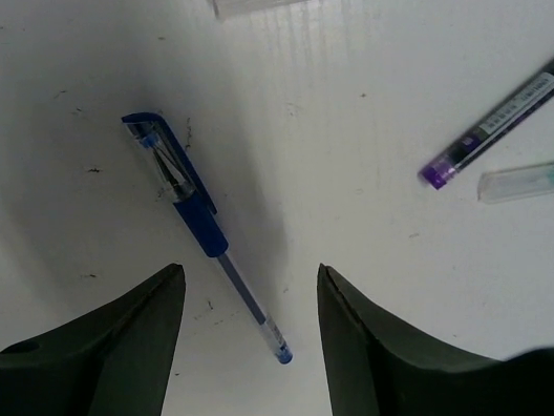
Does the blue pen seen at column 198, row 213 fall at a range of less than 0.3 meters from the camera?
yes
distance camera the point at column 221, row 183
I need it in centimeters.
16.3 centimeters
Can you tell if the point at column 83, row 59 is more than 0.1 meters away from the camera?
yes
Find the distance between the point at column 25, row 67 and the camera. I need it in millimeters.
129 millimeters
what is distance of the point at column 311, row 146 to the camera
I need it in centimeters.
16.1 centimeters
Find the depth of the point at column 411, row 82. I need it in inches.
6.1 inches
